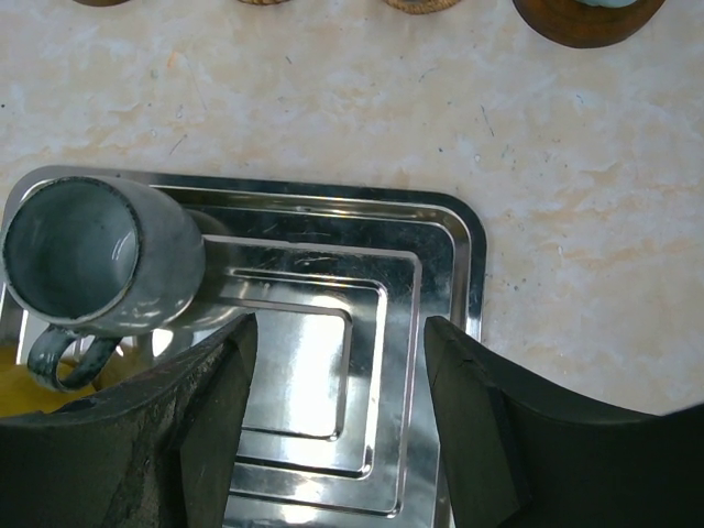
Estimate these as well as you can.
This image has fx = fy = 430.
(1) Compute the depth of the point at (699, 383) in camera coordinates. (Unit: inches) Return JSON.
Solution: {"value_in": 10.7}
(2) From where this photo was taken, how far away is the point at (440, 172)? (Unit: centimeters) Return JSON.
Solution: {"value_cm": 30.1}
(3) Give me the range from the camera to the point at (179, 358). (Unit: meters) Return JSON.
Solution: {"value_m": 0.104}
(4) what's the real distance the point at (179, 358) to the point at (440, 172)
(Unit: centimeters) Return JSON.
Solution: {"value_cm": 23.9}
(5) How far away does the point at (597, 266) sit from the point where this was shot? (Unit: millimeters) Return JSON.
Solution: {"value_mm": 285}
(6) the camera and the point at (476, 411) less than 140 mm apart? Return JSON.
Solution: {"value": true}
